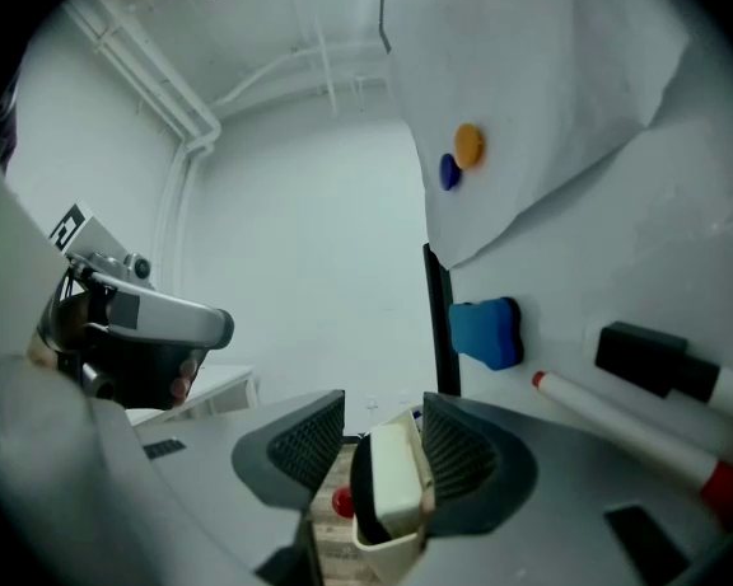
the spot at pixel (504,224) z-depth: 8cm
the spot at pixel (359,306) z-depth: 136cm
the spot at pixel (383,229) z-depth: 140cm
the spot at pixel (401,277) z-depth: 136cm
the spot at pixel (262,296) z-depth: 139cm
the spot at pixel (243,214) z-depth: 147cm
